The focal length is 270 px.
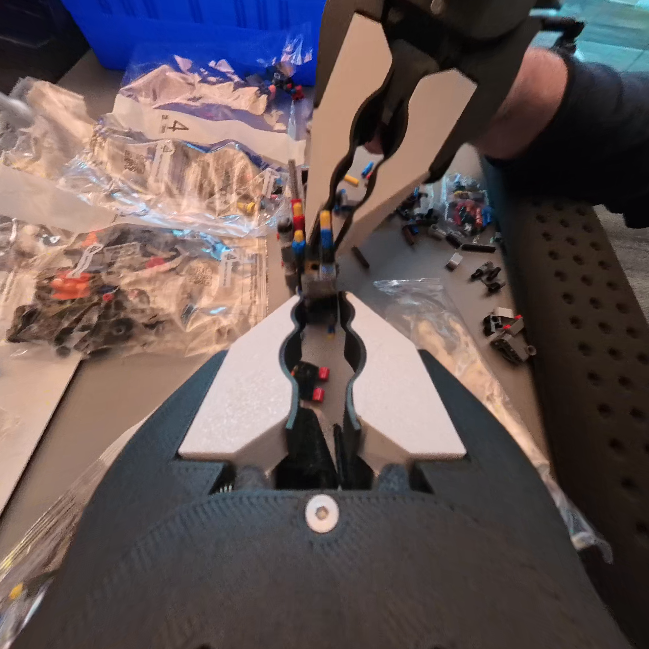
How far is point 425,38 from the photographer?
12.7cm

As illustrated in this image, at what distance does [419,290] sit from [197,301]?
17.9 centimetres

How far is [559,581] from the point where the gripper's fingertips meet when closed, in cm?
12.7

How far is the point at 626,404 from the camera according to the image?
0.183m

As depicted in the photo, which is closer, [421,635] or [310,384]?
[421,635]

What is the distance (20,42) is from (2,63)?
35 mm

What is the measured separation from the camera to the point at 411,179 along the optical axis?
0.134 metres

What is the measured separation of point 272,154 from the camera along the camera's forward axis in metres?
0.279

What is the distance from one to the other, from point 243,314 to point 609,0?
183.25 inches

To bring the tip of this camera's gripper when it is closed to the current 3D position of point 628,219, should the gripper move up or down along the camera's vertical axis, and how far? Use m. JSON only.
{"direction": "up", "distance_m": 0.092}

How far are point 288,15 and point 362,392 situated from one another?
1.353ft

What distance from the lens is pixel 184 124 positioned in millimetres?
270

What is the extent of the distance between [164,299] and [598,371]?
31.4 cm

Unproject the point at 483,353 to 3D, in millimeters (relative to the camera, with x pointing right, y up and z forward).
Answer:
(125, -22, 214)

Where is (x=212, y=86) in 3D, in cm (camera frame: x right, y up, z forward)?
(-12.1, 25.8, 29.5)

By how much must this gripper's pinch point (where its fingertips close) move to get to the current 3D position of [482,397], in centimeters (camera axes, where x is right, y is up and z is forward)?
(10.2, -6.2, 2.4)

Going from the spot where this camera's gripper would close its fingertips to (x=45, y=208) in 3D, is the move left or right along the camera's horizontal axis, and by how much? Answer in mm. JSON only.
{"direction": "left", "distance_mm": 216}

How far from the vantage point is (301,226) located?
147 millimetres

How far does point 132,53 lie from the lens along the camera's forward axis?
11.72 inches

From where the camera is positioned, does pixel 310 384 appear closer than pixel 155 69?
Yes

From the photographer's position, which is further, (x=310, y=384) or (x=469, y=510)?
(x=310, y=384)

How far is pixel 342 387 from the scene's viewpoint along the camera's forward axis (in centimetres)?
19.3

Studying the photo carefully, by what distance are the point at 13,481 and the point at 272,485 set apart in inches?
5.71

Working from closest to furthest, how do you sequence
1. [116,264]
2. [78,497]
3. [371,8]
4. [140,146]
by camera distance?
[371,8]
[78,497]
[116,264]
[140,146]

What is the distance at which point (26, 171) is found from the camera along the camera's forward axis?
0.212 m

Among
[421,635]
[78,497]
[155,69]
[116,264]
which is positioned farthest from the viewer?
[155,69]

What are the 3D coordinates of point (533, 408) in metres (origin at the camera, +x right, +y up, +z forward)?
(0.152, -0.061, 0.198)
